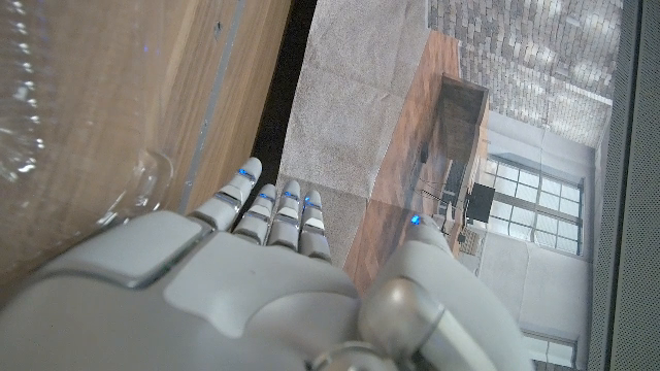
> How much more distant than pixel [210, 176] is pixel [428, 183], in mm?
By about 214mm.
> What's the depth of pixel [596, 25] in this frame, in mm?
601mm.
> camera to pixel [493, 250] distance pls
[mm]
Roughly 524mm from the viewpoint.
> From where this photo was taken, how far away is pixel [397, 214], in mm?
That's 493mm.
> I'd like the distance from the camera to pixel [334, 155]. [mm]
Depth: 479mm.
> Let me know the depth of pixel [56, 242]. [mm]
Roughly 115mm.
